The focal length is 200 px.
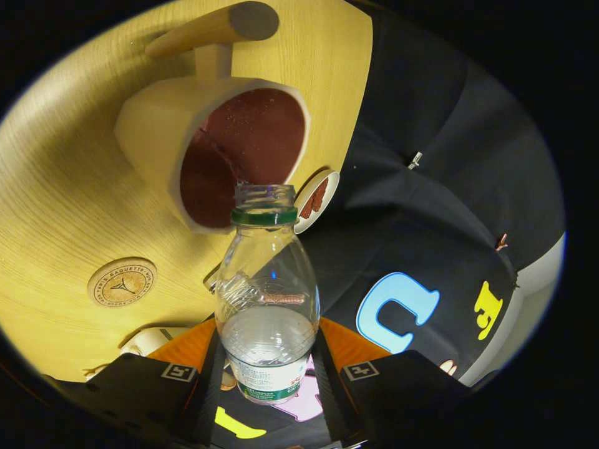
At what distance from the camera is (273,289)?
88 mm

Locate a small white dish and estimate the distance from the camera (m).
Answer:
[318,199], 0.606 m

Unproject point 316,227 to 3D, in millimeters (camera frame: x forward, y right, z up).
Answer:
(732, 62, -14)

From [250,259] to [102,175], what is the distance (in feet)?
0.56

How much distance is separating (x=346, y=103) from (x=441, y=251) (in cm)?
74.2

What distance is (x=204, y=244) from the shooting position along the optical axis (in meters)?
0.33

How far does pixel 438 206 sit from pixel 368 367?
1.01 meters

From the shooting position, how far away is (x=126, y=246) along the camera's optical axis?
0.18m

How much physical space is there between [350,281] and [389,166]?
640mm

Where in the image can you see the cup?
[214, 144]

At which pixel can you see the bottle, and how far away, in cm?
(267, 293), 8.8 cm

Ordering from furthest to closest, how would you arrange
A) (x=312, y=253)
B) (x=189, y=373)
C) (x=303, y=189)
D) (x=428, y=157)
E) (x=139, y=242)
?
(x=428, y=157)
(x=312, y=253)
(x=303, y=189)
(x=139, y=242)
(x=189, y=373)

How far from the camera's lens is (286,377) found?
0.09 meters

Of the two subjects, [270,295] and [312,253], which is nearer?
[270,295]

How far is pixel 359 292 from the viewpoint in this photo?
616 mm

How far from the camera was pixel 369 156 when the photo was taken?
0.90m

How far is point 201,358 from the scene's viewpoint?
0.236 feet

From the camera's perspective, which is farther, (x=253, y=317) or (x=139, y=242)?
(x=139, y=242)

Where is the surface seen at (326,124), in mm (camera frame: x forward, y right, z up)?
(403, 67, 254)

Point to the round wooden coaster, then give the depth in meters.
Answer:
(122,282), 0.187 meters

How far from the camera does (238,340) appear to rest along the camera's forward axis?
0.09 metres
